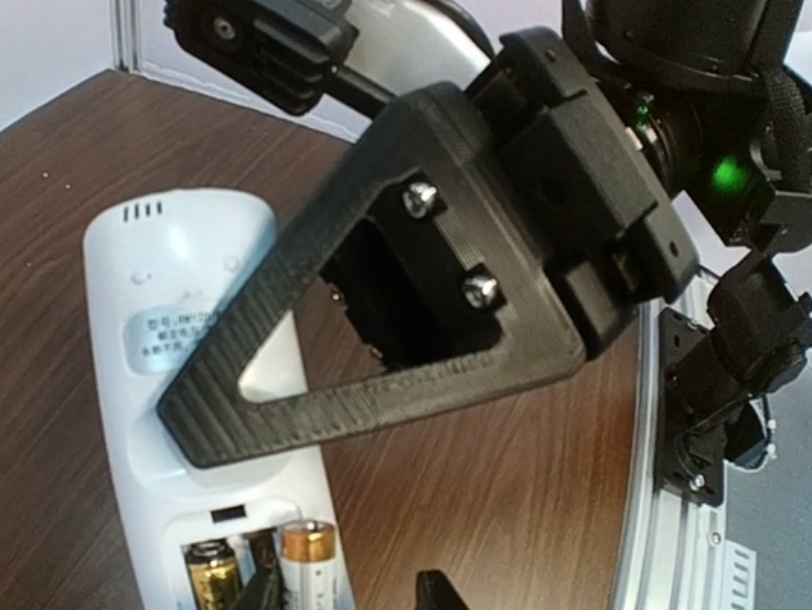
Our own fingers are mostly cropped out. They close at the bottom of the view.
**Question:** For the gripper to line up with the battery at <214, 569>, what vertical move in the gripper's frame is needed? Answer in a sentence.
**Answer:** The TCP, moving up or down in the tool frame to center on the battery at <214, 569>, needs to go 0.4 inches up.

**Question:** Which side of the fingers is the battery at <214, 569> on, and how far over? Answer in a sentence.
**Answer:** I need to move sideways to line up with the battery at <214, 569>, and the move is 1.0 inches to the left.

